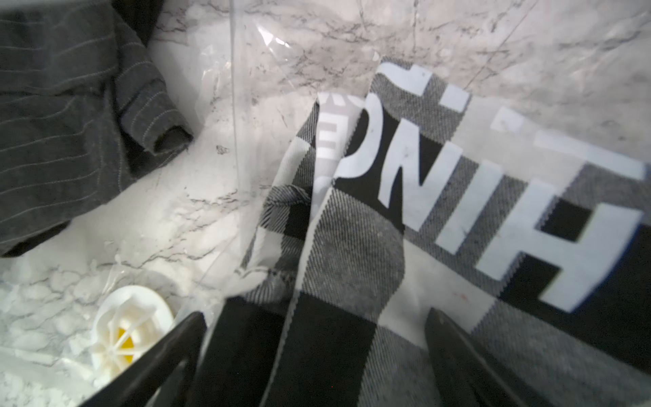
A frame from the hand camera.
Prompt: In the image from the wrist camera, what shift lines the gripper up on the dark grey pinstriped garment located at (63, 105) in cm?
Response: 13.7 left / 7.5 up

